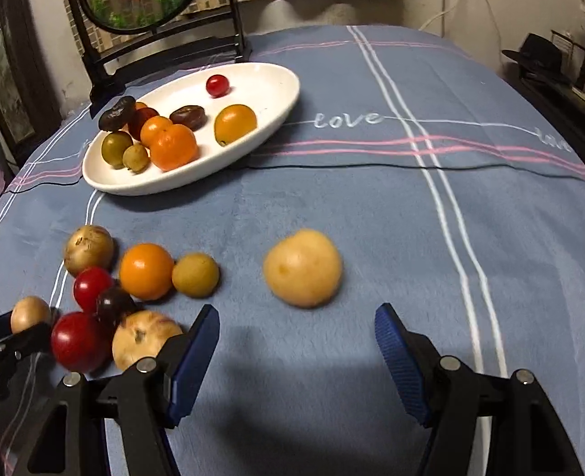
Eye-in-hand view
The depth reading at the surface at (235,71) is 32.6 centimeters.
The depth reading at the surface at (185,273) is 14.7 centimeters.
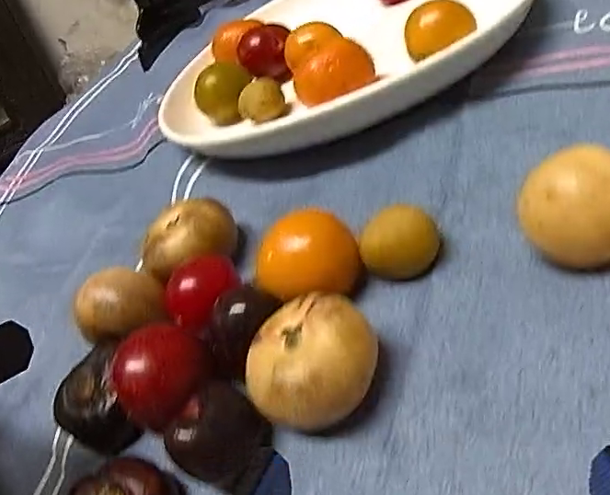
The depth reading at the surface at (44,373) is 27.3 centimeters.
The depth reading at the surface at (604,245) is 14.8 centimeters.
